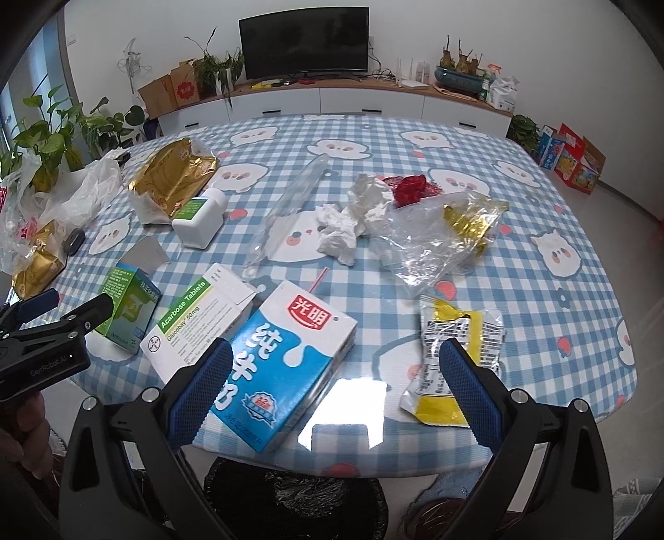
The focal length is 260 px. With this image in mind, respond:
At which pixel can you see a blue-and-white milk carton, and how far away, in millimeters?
(286, 361), 153 millimeters

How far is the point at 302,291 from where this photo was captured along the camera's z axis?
182mm

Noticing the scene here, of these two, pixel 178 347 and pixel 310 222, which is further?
pixel 310 222

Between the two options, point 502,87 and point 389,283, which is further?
point 502,87

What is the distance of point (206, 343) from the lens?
17.7 centimetres

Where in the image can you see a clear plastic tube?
[286, 212]

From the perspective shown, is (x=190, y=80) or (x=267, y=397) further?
(x=190, y=80)

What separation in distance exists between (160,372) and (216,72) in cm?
158.7

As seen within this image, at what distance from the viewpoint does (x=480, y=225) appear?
0.20 metres

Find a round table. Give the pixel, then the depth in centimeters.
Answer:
(539, 216), 30.4 centimeters

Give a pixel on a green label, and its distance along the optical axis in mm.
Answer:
(190, 209), 244 mm

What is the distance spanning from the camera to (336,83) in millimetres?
1129

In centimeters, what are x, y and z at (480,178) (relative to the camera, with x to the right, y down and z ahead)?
(23.2, -15.1, 35.3)

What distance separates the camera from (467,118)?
3.797ft

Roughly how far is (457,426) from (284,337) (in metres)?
0.15

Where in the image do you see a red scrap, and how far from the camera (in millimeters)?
(409, 187), 285 millimeters

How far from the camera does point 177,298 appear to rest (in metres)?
0.23

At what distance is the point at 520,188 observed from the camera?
1.138 ft

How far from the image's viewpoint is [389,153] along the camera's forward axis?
1.260 ft

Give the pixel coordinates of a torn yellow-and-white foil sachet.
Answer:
(435, 346)

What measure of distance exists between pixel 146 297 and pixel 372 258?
232mm

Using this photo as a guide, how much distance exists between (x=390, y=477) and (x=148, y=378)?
22.4 cm

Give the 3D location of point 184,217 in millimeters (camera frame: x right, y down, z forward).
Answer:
(-165, -58, 236)
